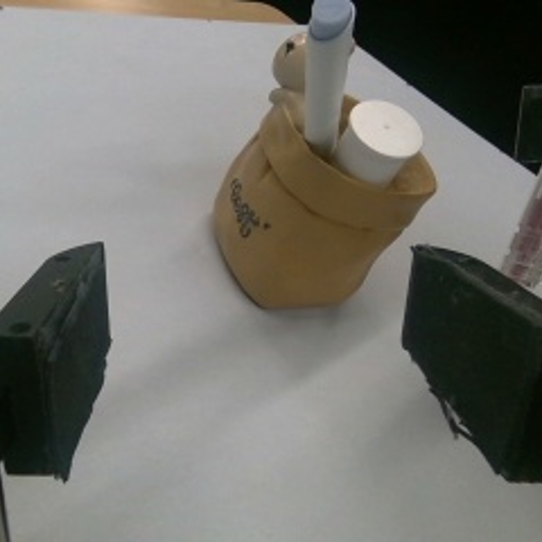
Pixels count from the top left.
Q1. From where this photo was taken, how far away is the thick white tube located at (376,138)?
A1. 6.5 inches

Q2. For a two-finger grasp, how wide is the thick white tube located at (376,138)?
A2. 0.9 inches

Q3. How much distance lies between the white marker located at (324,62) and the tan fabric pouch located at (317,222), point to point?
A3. 2.5 inches

